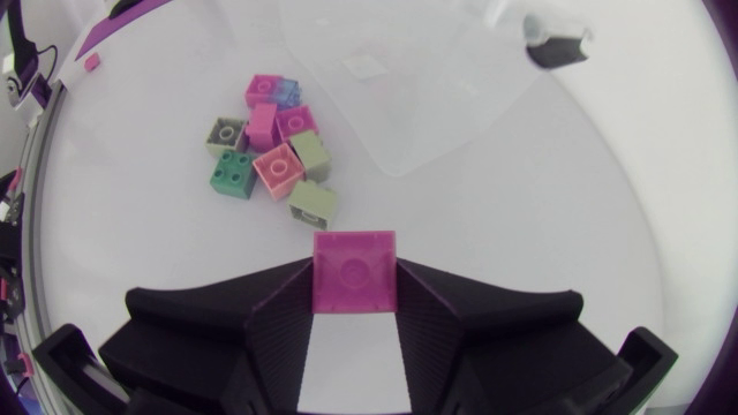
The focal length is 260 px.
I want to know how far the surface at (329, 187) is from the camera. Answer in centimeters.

21.4 cm

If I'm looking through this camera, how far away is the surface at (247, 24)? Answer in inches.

12.2 in

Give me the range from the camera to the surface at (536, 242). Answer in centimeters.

21.6 cm

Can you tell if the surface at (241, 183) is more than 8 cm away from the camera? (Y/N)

Y

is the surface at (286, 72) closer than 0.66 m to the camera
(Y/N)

Y

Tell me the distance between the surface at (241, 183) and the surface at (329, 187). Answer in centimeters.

7.1 cm

